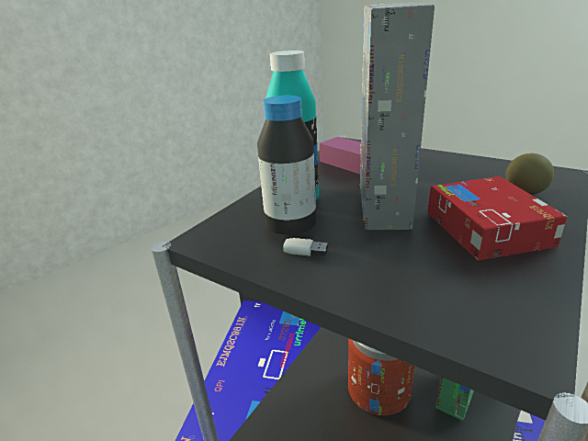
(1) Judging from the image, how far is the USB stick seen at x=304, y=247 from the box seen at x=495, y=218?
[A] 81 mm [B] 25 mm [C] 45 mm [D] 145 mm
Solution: [D]
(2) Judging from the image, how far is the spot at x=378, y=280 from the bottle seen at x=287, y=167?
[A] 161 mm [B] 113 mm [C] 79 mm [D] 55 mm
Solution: [B]
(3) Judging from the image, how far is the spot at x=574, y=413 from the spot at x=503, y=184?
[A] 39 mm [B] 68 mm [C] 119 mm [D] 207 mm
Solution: [D]
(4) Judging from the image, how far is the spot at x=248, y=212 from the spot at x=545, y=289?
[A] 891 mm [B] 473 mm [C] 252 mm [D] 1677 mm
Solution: [C]
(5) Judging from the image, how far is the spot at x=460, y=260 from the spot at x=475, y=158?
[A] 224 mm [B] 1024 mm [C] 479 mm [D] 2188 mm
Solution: [A]
